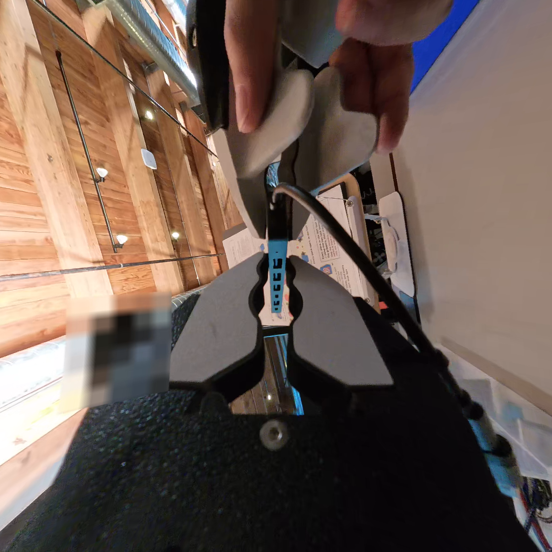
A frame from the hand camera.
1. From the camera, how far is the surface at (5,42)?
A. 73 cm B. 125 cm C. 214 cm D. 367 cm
C.
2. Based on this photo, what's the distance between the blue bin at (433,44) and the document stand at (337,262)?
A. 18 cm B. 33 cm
B.
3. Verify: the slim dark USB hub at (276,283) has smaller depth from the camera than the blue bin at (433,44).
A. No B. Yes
B.
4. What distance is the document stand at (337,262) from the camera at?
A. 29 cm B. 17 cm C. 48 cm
C.
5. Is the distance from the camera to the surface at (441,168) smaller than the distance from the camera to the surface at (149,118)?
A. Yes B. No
A.
